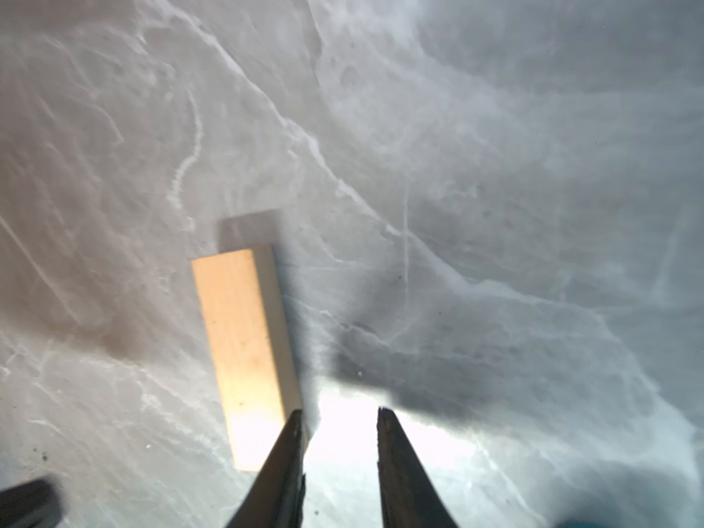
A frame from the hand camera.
Input: Estimate depth: the point at 347,246. (in centimetres)
Output: 10.2
Input: What's the distance between the point at 684,390 and the point at 688,280 in centimetres?
Output: 2.9
Input: Pick the farther one: the point at 184,488 or the point at 684,390.
Output: point at 184,488
Input: Check whether the distance from the camera to the point at 508,232 exceeds 3.8 cm. True or false?
Output: true
Input: Checking: how far is the point at 639,276 from my camera right now in centimetres?
Output: 8.4
Input: Range to the point at 688,280 in centimetres?
Output: 8.2
Input: Camera-to-point at 615,55 range in centimetres?
Output: 7.7
Input: Estimate the real-world distance between the point at 184,488 and the point at 347,246. (in centimetres)
Output: 13.5
